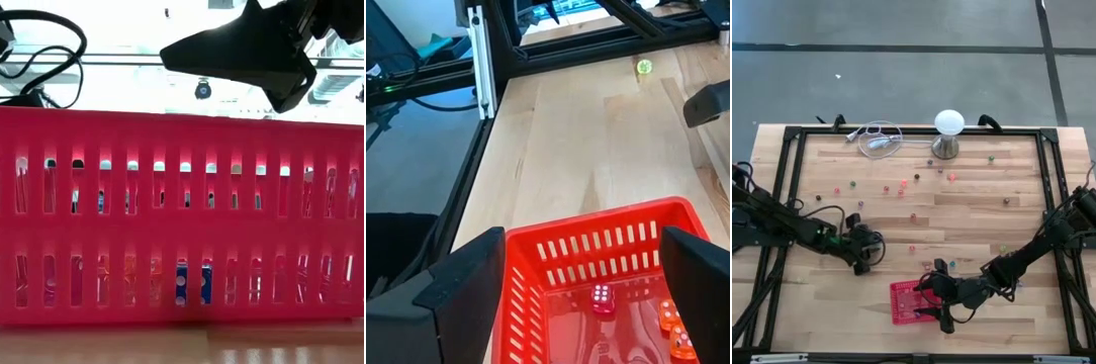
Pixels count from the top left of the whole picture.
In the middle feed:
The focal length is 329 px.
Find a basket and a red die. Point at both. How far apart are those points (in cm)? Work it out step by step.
Basket: pixel (601, 243), depth ≈ 20.6 cm
Red die: pixel (602, 297), depth ≈ 20.3 cm
Difference across the image ≈ 3.3 cm
Depth difference = 20.6 - 20.3 = 0.3 cm
Total distance = √(difference across the image² + depth difference²) = √(3.3² + 0.3²) = 3.3 cm
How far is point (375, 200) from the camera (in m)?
1.74
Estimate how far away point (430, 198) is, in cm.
163.0
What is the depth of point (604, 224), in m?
0.20
